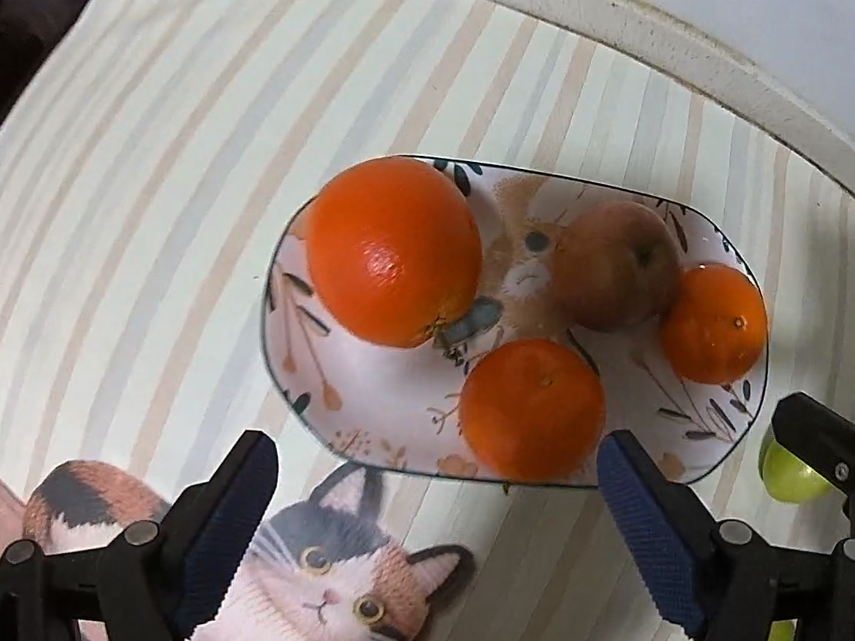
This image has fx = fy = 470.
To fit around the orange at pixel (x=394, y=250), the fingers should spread 7.1 cm.
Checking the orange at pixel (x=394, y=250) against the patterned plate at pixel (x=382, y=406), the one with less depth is the orange.
